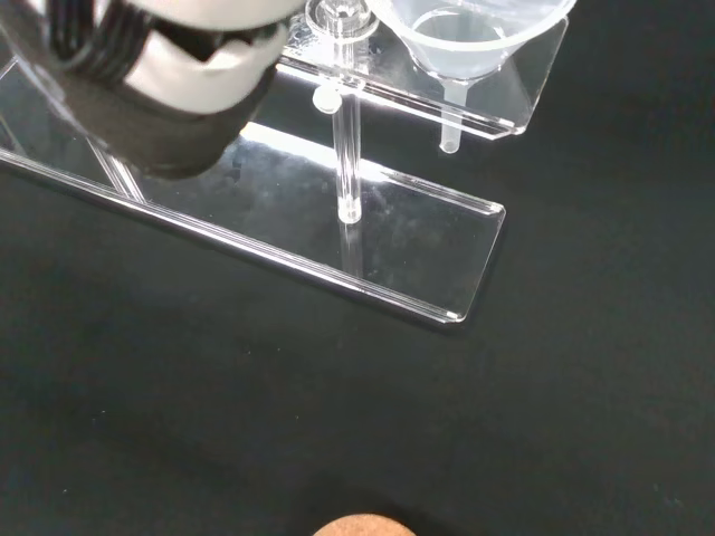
Between pixel (419, 67) and pixel (344, 338), which is further from where the shot was taken?
Options: pixel (419, 67) | pixel (344, 338)
Answer: pixel (344, 338)
Quick check: how far is pixel (612, 276) from pixel (419, 67)?
Options: 34.1 centimeters | 9.5 centimeters | 22.3 centimeters | 14.5 centimeters
Answer: 22.3 centimeters
checking depth order, pixel (230, 440) or pixel (46, 201) nearer the camera?
Options: pixel (46, 201) | pixel (230, 440)
Answer: pixel (230, 440)
Estimate the distance that separates pixel (454, 363) and pixel (230, 440).
Options: 3.5 centimeters | 1.7 centimeters | 7.0 centimeters | 14.1 centimeters
Answer: 14.1 centimeters
Give me the depth of pixel (612, 276).
Options: 23.8 centimeters | 6.8 centimeters | 44.6 centimeters | 12.7 centimeters
Answer: 44.6 centimeters
